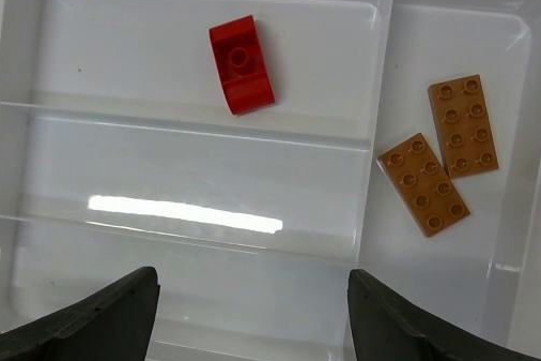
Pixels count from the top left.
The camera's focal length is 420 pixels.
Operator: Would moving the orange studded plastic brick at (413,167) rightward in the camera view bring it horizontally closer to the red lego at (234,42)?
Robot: No
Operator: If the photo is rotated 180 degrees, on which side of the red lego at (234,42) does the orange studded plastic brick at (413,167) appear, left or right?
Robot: Left
